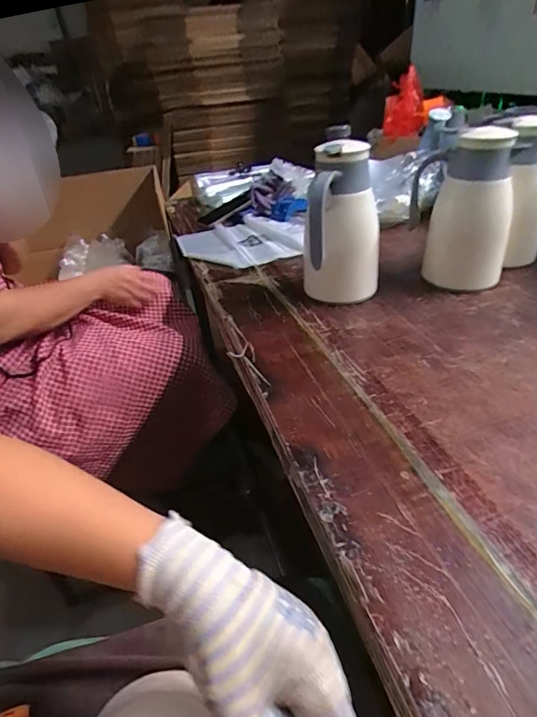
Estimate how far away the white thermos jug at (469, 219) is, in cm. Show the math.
Opposite edges: (469, 128), (459, 292)
True size ≈ 29.7 cm
Size in the image = √((469 − 459)² + (292 − 128)²) = 164 px
Focal length ≈ 420 px
Distance = focal length × true size / size in the image = 420 × 29.7 / 164 = 76.1 cm
